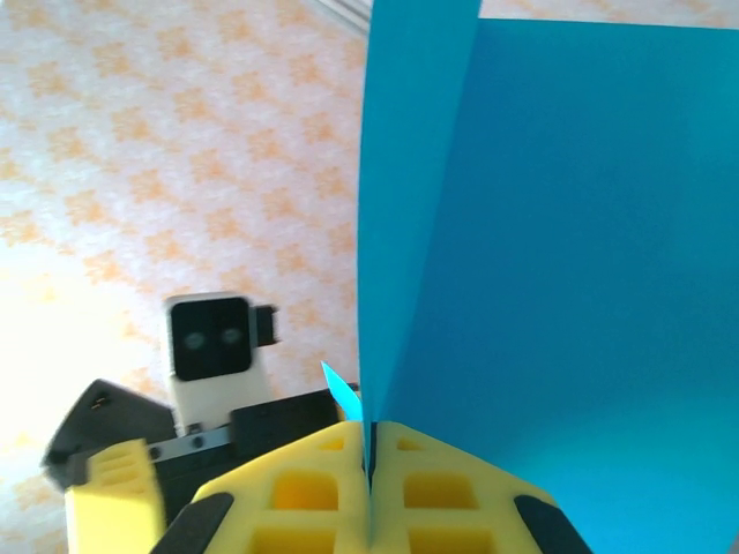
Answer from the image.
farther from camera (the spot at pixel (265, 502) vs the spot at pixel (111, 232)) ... The spot at pixel (111, 232)
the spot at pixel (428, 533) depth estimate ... 0.056 m
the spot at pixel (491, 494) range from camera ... 0.063 m
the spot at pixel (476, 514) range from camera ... 0.058 m
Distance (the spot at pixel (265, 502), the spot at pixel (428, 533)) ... 0.023 m
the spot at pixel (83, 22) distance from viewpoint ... 0.635 m
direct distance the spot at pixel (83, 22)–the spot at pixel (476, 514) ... 0.814 m
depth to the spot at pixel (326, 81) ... 0.706 m
